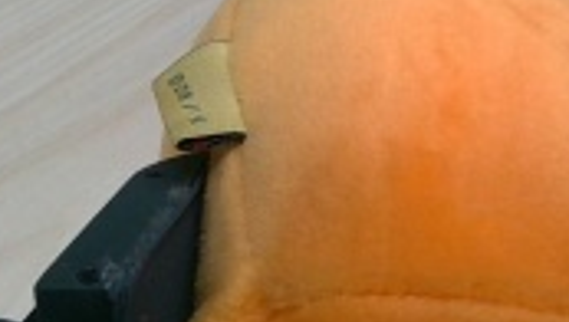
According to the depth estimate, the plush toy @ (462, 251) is 3in from the camera.
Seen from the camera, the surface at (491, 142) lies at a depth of 3in.
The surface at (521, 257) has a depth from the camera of 3in.
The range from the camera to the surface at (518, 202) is 3in.
